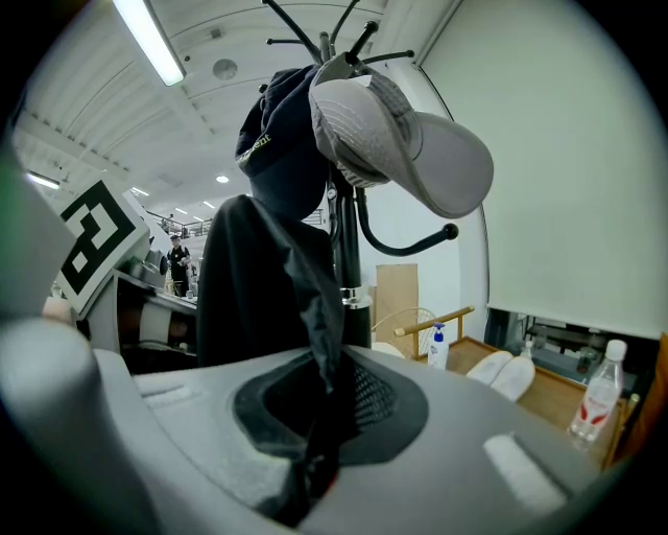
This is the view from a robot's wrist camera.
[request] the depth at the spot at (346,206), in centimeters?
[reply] 17.3
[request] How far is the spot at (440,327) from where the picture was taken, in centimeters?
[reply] 41.2
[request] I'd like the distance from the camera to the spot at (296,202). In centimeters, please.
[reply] 17.3
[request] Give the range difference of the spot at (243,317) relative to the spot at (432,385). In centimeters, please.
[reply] 3.7
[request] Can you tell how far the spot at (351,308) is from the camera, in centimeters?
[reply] 17.6
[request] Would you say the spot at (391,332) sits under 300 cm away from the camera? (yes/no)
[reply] yes
